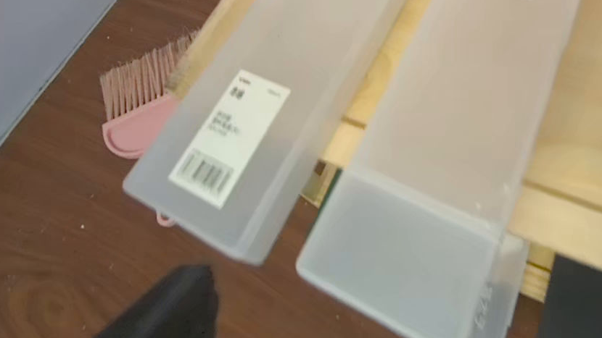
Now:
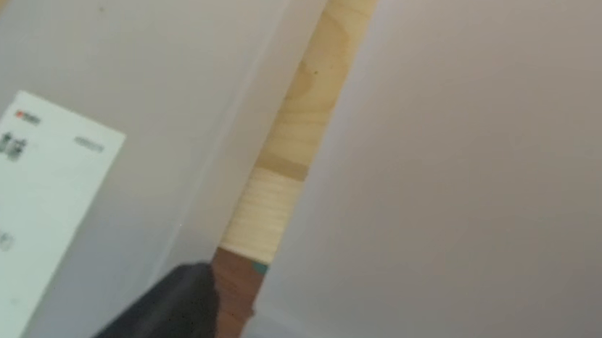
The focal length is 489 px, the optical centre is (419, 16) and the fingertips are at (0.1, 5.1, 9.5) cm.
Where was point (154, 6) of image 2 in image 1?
[302, 37]
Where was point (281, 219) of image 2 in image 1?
[350, 145]
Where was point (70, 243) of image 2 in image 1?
[265, 133]
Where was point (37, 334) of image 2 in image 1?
[251, 167]
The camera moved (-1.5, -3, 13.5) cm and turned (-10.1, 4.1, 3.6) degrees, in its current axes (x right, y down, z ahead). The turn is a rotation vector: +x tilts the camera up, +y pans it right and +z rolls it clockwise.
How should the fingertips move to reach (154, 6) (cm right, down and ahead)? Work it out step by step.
In image 1: (302, 37)
Lens distortion: small
With the camera's turn undone = (302, 37) rotated by (10.1, -4.1, -3.6) degrees = (262, -41)
Disparity in x = 262 − 154 = 108 px
Pixels from centre = 262 − 419 = -157 px
Depth = (focal length × move right − pixels from centre × move ahead) / disparity = (489 × (-1.5) − (-157) × 13.5) / 108 = (-733.5 − (-2119.5)) / 108 = 1386 / 108 = 12.8 cm
Right of the camera = (x − centre x) × depth / focal length = (154 − 419) × 12.8 / 489 = -6.9 cm
Down from the camera = (y − centre y) × depth / focal length = (6 − 16) × 12.8 / 489 = -0.3 cm
Offset = (right, down, depth) − fingertips = (-6.9, -0.3, 12.8) − (0.1, 5.1, 9.5) = (-7.0, -5.4, 3.3) cm
Would closing now pinch that exact spot? no
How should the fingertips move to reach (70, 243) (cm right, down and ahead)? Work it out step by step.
In image 1: (265, 133)
Lens distortion: small
With the camera's turn undone = (265, 133) rotated by (10.1, -4.1, -3.6) degrees = (235, 57)
Disparity in y = 57 − 243 = -186 px
Pixels from centre = 57 − 16 = 41 px
Depth = (focal length × move down − pixels from centre × move ahead) / disparity = (489 × (-3) − 41 × 13.5) / (-186) = (-1467 − 553.5) / (-186) = -2020.5 / (-186) = 10.9 cm
Right of the camera ≈ -7.8 cm
Down from the camera ≈ 4.8 cm
Offset = (right, down, depth) − fingertips = (-7.8, 4.8, 10.9) − (0.1, 5.1, 9.5) = (-7.9, -0.3, 1.4) cm
Would closing now pinch that exact spot? no
